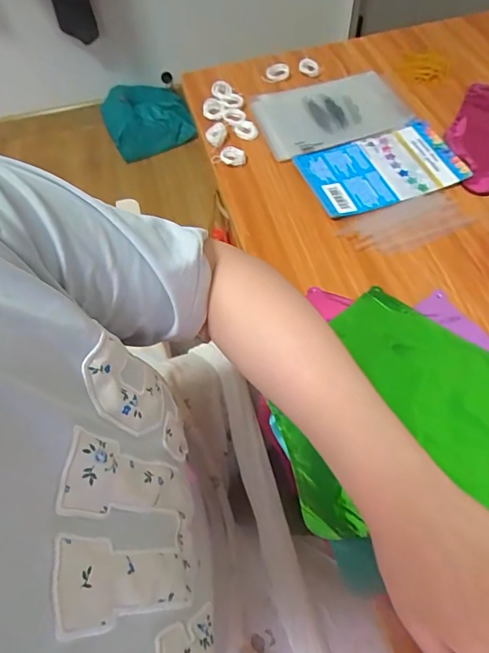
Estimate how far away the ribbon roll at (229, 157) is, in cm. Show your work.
Opposite edges: (214, 156), (245, 164)
True size ≈ 4.1 cm
Size in the image = √((245 - 214)² + (164 - 156)²) = 32 px
Focal length ≈ 460 px
Depth = focal length × true size / size in the image = 460 × 4.1 / 32 = 58.9 cm
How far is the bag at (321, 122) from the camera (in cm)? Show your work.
Opposite edges: (261, 132), (396, 94)
True size ≈ 19.4 cm
Size in the image = √((396 - 261)² + (132 - 94)²) = 140 px
Depth = focal length × true size / size in the image = 460 × 19.4 / 140 = 63.7 cm
